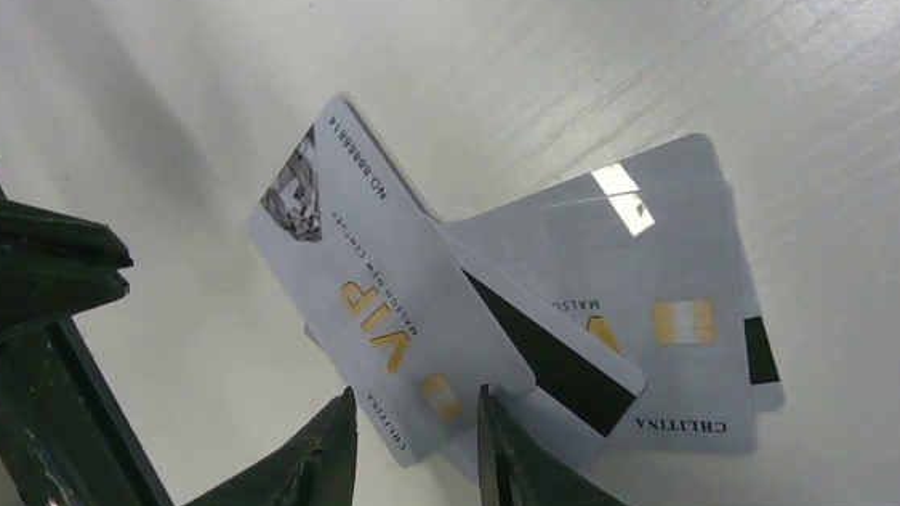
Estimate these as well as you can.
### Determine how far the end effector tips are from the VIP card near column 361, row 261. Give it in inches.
Around 1.7 inches.

